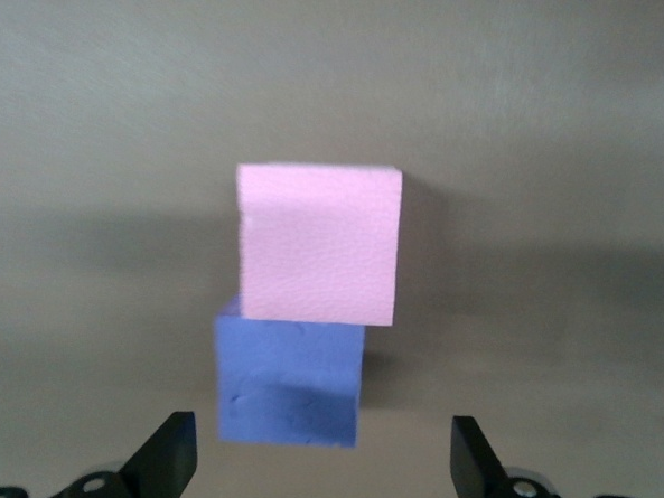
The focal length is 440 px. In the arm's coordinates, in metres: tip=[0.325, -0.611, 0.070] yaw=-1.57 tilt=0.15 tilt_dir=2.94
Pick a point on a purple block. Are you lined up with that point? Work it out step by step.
Purple block: at (289, 382)
Where the gripper would land: (329, 407)
Gap right in the image ≈ -0.016 m
Gap up in the image ≈ 0.012 m
Image right, in the arm's axes = (cos(yaw), sin(yaw)) = (cos(-1.57), sin(-1.57)) = (0.001, -1.000)
Image up, in the arm's axes = (-sin(yaw), cos(yaw)) = (1.000, 0.001)
Move = gap right × image right + gap up × image up = -0.016 × (0.001, -1.000) + 0.012 × (1.000, 0.001) = (0.012, 0.016) m
Target = tip + move = (0.325, -0.611) + (0.012, 0.016) = (0.337, -0.595) m
Length of the move = √(0.012² + 0.016²) = 0.02000 m
Lined up (within 0.02 m)? 0.02000 ≥ 0.02, so no
